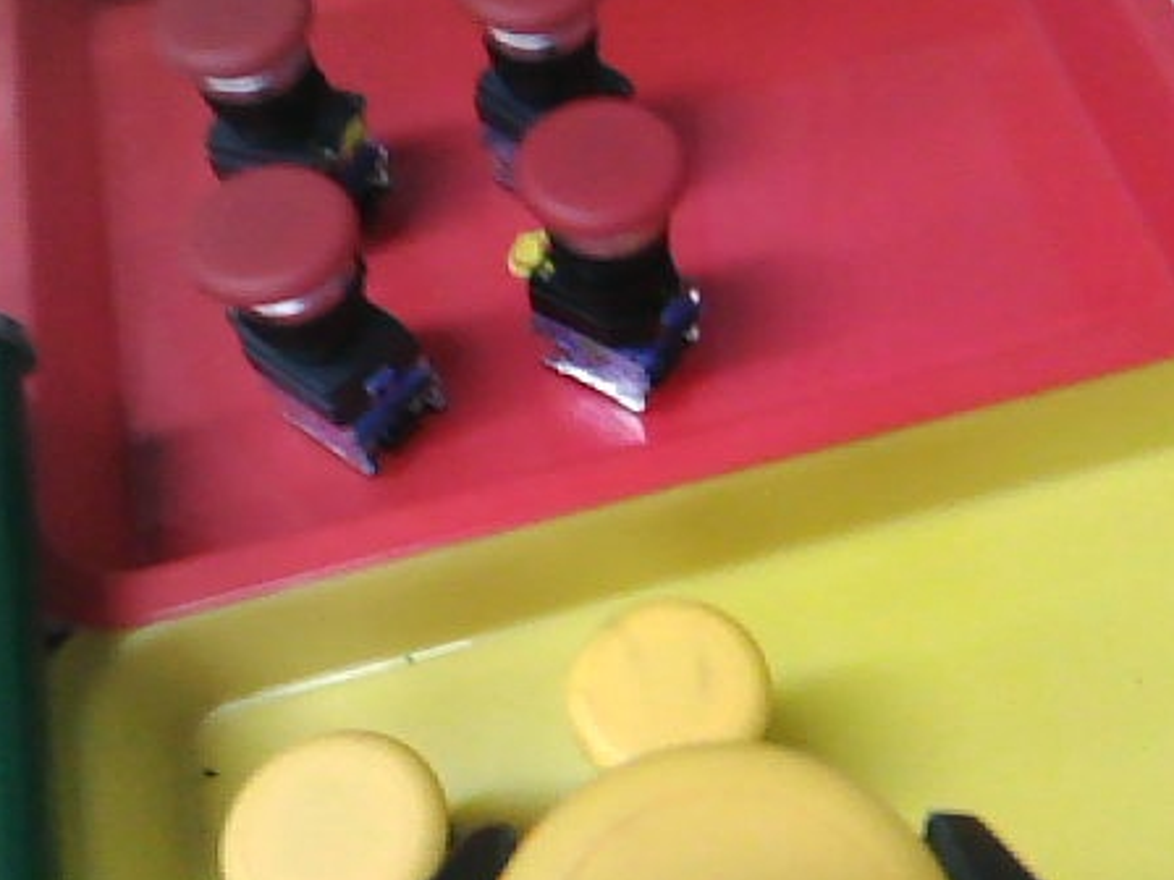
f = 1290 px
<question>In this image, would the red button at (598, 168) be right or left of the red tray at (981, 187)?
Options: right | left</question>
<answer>left</answer>
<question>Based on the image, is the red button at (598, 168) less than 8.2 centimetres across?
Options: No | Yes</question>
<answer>Yes</answer>
